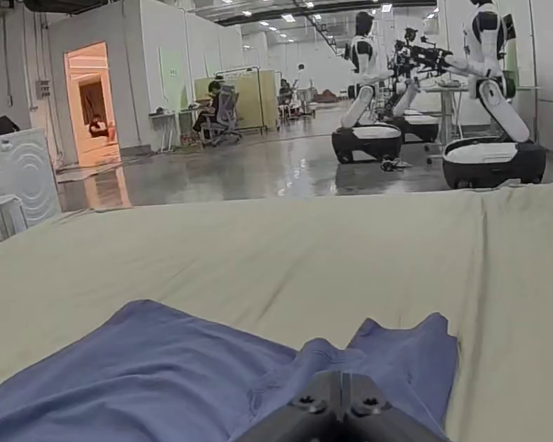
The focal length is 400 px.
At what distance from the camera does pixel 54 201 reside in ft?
9.677

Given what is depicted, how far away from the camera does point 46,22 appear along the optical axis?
6.890 metres

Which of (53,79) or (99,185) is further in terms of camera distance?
(53,79)

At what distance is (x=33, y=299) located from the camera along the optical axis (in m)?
0.709

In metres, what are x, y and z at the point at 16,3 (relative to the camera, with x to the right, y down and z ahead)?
(-5.275, -4.113, 6.097)

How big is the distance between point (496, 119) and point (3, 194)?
3.451 metres

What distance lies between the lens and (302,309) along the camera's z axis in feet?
1.874

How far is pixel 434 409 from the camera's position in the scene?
33.0 cm

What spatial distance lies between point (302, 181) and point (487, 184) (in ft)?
5.961

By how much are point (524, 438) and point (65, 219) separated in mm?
1457

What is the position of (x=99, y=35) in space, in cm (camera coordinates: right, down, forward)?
(-362.2, -359.3, 696.1)

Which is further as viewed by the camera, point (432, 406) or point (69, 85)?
point (69, 85)

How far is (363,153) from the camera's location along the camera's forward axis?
13.177 feet

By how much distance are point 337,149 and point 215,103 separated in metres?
3.834

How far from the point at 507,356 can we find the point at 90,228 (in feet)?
3.832

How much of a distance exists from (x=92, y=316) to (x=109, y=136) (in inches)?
318.69

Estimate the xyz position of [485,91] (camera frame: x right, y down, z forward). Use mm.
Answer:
(1371, -870, 2315)

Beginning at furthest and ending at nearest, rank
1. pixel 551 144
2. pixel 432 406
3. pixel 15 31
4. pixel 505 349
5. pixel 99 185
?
pixel 15 31
pixel 99 185
pixel 551 144
pixel 505 349
pixel 432 406

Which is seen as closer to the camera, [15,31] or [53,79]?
[15,31]

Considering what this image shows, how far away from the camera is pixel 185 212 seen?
1.194 metres

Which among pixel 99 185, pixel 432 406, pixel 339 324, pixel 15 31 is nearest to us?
pixel 432 406

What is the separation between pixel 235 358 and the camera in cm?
46.9

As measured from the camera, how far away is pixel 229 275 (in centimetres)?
71.9
